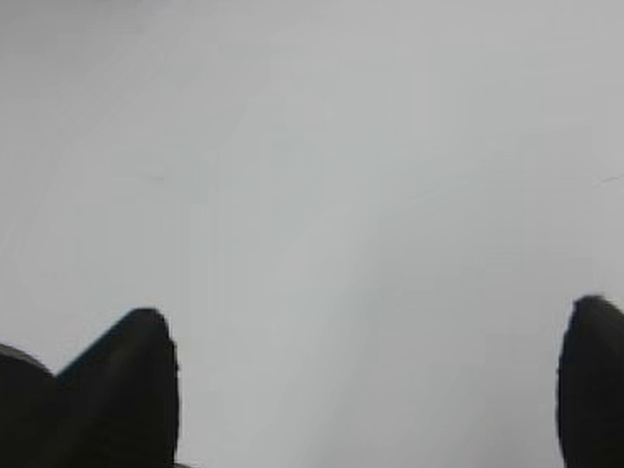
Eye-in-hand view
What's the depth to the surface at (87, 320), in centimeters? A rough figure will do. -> 35 cm.
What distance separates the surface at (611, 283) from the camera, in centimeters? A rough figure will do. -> That's 35 cm.
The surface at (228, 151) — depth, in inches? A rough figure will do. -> Approximately 15 in.
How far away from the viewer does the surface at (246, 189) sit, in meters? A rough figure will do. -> It's 0.38 m away.
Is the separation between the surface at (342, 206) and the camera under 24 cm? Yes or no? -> no
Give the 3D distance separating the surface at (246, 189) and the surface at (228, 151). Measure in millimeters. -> Close to 23 mm.
